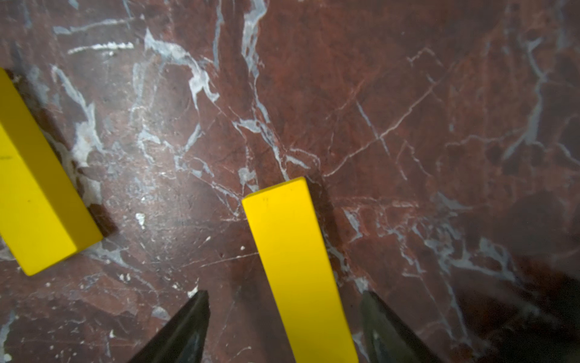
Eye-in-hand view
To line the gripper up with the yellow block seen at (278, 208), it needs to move 0.3 cm left.
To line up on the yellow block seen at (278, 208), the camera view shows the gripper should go up.
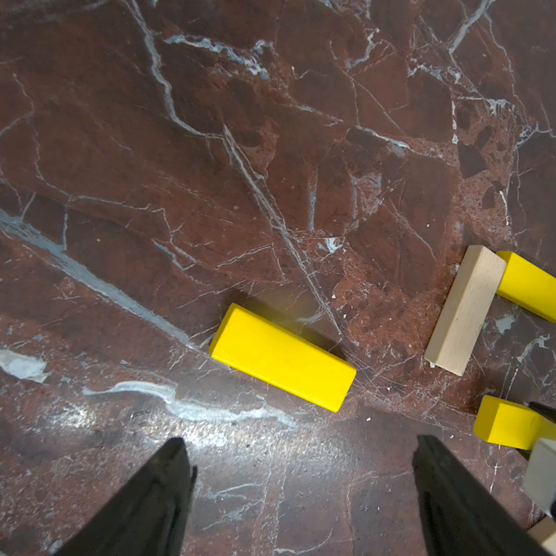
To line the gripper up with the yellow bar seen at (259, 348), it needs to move 2.5 cm left.
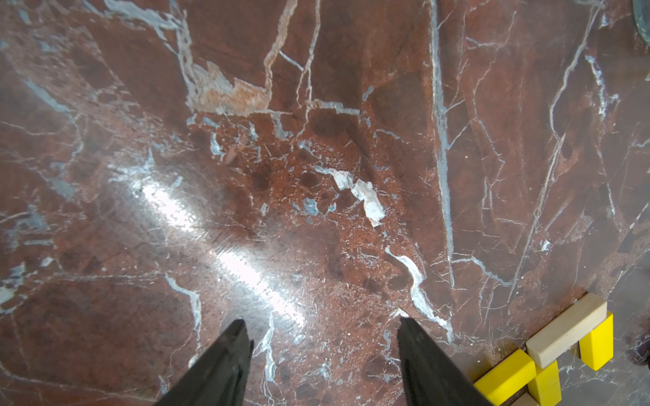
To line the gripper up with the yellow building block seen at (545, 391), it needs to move 25.2 cm right.
